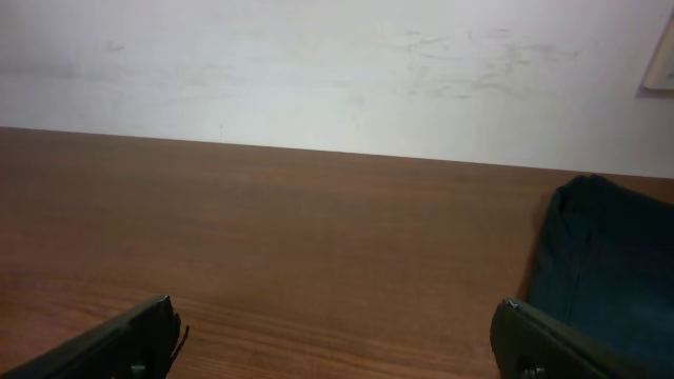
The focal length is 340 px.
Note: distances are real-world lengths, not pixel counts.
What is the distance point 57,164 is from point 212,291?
0.475 m

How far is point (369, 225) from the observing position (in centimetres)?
43.8

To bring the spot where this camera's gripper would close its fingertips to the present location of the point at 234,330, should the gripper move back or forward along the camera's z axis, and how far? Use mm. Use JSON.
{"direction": "forward", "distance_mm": 204}

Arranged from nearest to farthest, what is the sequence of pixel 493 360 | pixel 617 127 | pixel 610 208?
pixel 493 360 → pixel 610 208 → pixel 617 127

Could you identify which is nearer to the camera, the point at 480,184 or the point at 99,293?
the point at 99,293

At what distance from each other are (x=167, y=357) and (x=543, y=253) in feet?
1.302

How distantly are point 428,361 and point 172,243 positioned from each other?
0.308m

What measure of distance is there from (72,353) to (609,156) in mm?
703

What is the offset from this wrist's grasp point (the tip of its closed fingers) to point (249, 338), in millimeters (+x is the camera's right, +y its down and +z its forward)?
(-72, 94, 197)

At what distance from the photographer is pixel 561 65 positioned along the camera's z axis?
50.6 cm

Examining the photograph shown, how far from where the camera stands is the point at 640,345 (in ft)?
0.897

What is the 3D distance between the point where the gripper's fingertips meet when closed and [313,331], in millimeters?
223

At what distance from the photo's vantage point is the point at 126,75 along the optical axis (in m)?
0.644

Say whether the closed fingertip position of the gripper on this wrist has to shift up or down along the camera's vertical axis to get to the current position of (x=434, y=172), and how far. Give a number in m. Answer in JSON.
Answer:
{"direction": "up", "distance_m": 0.062}

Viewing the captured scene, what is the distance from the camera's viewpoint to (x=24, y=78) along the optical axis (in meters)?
0.689

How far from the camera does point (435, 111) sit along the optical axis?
0.575 meters

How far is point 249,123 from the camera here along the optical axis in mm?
647

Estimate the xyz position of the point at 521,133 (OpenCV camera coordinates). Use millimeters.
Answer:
(312, -91, 563)

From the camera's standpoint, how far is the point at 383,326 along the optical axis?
303 mm

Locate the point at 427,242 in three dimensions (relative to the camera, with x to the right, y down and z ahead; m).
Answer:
(0.111, 0.065, 0.408)

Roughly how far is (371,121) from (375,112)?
18 mm

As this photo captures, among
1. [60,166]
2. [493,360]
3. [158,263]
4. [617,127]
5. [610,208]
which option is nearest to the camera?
[493,360]

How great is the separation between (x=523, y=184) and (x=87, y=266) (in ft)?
1.957

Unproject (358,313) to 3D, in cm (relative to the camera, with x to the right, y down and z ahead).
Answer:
(2.3, 11.6, 31.5)

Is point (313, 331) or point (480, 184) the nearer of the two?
point (313, 331)

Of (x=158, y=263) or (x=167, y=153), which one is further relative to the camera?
(x=167, y=153)

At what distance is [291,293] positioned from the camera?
338 mm
